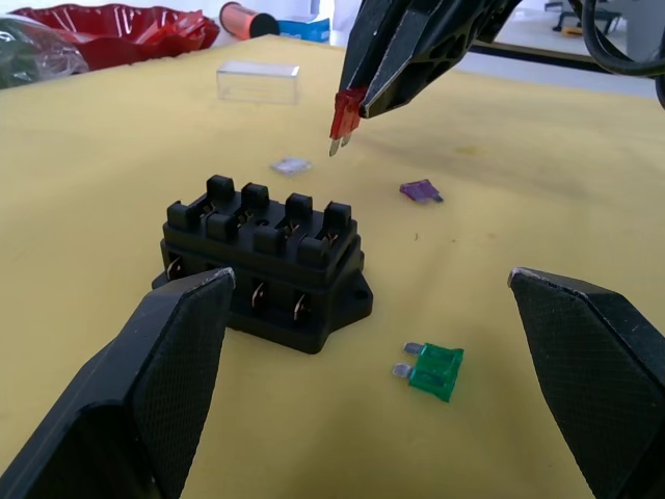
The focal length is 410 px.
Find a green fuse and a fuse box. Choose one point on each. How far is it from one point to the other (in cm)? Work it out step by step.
Green fuse: pixel (435, 368), depth: about 13.0 cm
Fuse box: pixel (265, 261), depth: about 13.7 cm
Offset in the image plane: about 6.5 cm
Depth offset = 13.7 - 13.0 = 0.7 cm
Total distance = sqrt(offset in the image plane^2 + depth offset^2) = sqrt(6.5^2 + 0.7^2) = 6.5 cm
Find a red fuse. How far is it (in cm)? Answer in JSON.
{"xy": [342, 113], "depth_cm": 12.5}
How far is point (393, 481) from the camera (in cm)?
10.2
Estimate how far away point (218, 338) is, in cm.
9.2
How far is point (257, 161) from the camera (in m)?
0.256
